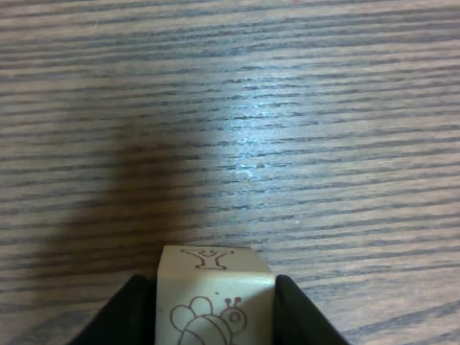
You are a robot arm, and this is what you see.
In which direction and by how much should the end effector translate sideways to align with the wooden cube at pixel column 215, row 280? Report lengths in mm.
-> 5 mm right
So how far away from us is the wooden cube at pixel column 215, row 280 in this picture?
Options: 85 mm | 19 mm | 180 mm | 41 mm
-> 85 mm
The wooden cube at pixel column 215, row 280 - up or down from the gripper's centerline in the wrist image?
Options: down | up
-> up
